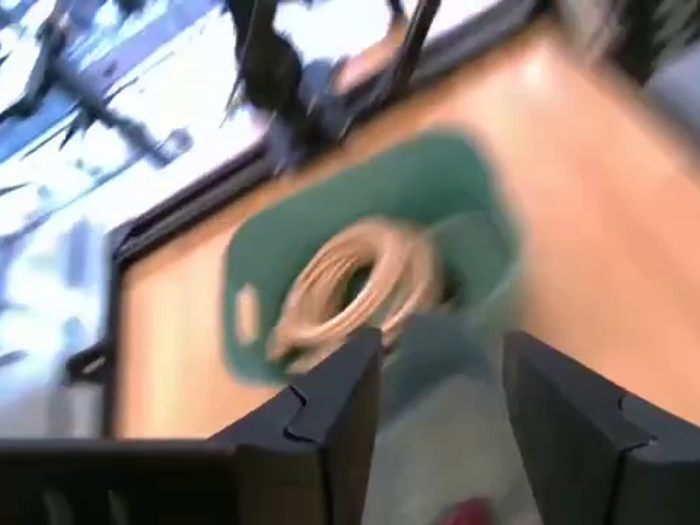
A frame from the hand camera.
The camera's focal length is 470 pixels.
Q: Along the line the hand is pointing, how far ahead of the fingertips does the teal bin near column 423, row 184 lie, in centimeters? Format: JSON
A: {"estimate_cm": 38.8}
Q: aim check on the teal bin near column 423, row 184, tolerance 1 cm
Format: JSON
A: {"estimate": false}
